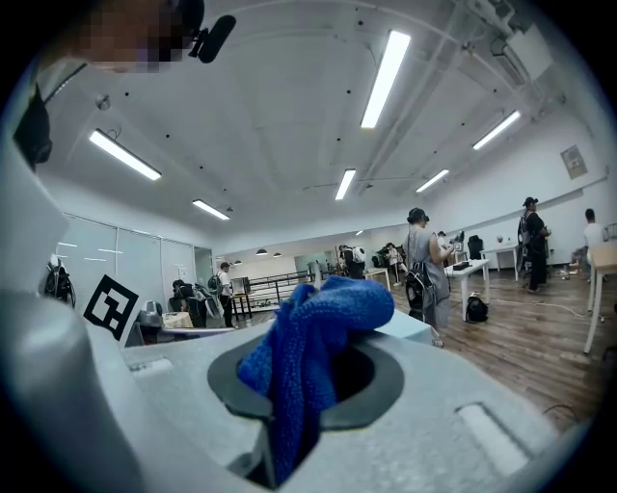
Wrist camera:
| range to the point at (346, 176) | 2516 millimetres |
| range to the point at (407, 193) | 4686 millimetres |
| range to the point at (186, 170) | 2344 millimetres |
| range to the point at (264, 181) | 3540 millimetres |
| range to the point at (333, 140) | 2516 millimetres |
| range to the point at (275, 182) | 3667 millimetres |
